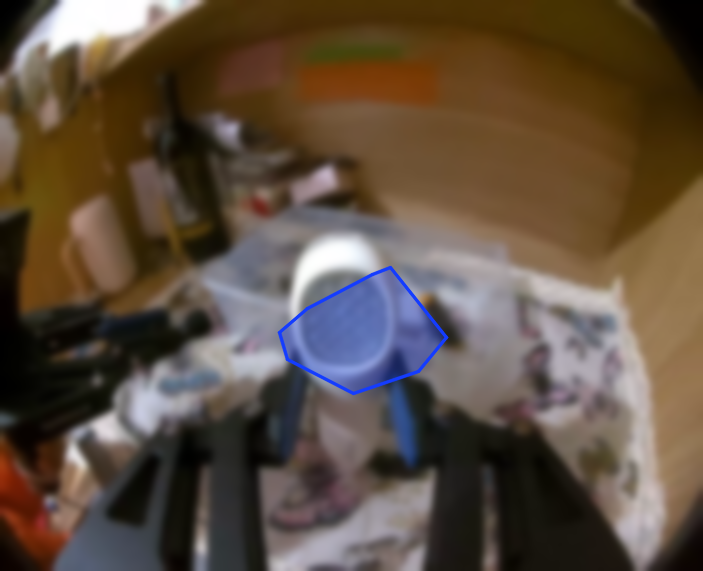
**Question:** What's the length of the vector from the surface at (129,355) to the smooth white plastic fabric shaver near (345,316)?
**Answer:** 12.2 cm

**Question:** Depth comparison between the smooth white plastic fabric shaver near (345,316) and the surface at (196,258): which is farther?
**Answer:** the surface at (196,258)

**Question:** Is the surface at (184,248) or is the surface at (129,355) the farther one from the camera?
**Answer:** the surface at (184,248)

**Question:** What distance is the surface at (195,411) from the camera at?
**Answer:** 19.0 cm

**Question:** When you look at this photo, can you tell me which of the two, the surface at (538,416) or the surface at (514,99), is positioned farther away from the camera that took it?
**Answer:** the surface at (514,99)

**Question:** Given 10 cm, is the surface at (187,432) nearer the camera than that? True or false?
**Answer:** true

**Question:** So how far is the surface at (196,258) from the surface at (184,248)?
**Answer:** 6.0 cm

